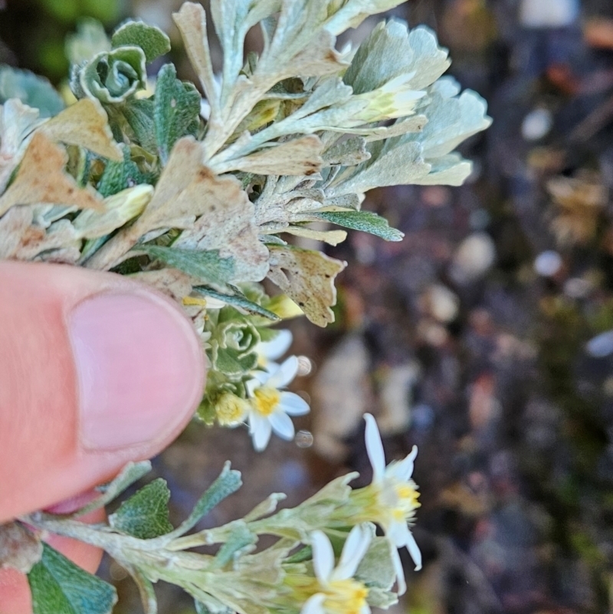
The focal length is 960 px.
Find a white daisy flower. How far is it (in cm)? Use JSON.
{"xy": [392, 498], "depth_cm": 9.7}
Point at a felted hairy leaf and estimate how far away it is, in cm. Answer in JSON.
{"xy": [193, 203], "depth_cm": 8.6}
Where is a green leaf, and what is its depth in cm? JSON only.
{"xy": [174, 109], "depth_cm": 9.0}
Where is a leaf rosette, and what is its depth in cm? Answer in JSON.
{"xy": [113, 74], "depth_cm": 8.9}
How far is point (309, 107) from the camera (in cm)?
8.8
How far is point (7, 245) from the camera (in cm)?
8.8
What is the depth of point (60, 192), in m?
0.081
